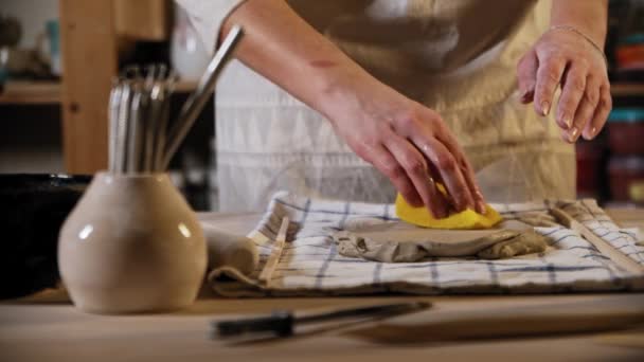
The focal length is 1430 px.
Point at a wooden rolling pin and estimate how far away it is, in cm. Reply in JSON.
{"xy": [230, 250], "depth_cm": 122.3}
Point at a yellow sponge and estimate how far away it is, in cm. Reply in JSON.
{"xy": [447, 221], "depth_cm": 144.9}
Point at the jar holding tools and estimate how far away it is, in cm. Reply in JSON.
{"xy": [139, 204], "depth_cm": 111.1}
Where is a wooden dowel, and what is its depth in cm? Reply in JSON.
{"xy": [274, 253], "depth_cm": 131.9}
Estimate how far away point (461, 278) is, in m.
1.200
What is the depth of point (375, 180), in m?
1.862
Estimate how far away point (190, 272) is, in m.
1.125
